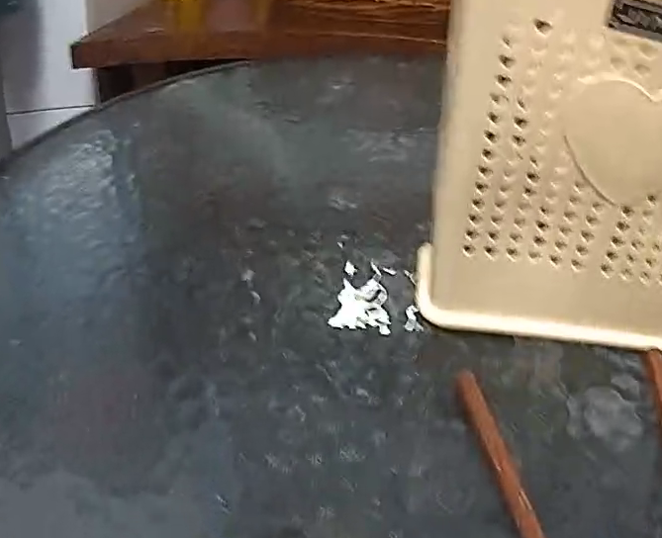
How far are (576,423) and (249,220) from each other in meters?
0.20

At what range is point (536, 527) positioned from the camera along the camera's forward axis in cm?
17.4

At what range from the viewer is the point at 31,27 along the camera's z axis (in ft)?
2.53

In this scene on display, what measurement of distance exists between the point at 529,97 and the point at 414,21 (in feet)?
2.00

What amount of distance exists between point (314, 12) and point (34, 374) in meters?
0.66

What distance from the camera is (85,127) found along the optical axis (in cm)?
45.6

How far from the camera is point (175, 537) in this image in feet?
0.57

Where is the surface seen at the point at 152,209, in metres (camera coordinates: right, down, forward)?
(-0.103, -0.037, 0.342)

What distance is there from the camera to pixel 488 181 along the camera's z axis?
21.4cm

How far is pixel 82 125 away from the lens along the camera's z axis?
1.505 ft

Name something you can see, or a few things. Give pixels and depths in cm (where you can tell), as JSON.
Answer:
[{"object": "cream perforated utensil holder", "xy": [611, 178], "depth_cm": 20.2}, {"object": "round glass desk", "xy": [91, 376]}]

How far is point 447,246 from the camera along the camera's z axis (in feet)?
0.77

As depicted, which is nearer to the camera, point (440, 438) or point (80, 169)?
point (440, 438)

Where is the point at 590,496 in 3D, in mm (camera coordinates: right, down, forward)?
(89, 77, 185)

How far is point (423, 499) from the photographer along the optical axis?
7.34 inches

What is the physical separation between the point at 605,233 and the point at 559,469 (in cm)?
9.2

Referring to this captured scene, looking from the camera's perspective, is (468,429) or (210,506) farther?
(468,429)

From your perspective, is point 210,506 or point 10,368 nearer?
point 210,506
